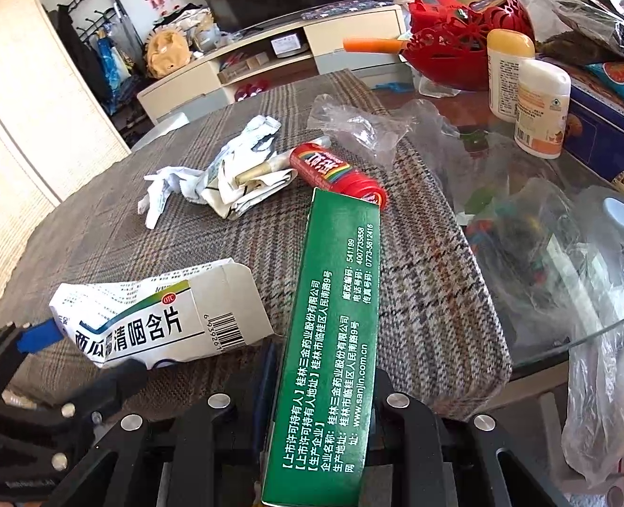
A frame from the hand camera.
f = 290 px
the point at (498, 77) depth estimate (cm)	20.7
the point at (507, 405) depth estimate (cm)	36.1
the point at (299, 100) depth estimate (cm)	39.5
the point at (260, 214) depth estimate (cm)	23.3
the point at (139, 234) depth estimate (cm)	28.5
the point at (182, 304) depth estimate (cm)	12.7
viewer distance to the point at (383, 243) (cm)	17.6
